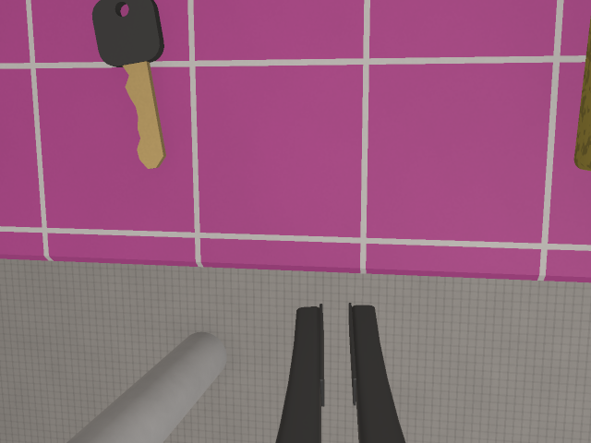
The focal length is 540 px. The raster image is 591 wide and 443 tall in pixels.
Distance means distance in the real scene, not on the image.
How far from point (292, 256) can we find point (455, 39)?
0.243 feet

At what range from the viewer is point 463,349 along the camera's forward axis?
0.916 meters

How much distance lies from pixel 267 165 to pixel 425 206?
1.80 inches

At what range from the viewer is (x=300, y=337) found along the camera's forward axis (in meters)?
0.135

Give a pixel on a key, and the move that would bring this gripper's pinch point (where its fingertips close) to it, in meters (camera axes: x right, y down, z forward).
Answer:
(135,54), offset (-0.056, -0.072, 0.008)

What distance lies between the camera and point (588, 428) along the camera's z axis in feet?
2.920

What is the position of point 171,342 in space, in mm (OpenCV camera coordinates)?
(-230, 226, 1028)

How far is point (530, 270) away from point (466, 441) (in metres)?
0.910

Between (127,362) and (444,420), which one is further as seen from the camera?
(127,362)

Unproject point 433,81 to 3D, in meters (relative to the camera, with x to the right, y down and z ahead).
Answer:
(0.037, -0.037, 0.142)

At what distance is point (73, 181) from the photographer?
16.8cm

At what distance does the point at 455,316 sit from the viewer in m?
0.910

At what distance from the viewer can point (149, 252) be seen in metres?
0.166

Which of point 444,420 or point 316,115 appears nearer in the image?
point 316,115

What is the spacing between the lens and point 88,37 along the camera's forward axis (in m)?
0.160

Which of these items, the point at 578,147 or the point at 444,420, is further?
the point at 444,420

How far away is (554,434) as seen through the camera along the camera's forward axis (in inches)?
35.57

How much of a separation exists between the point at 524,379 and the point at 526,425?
84 millimetres
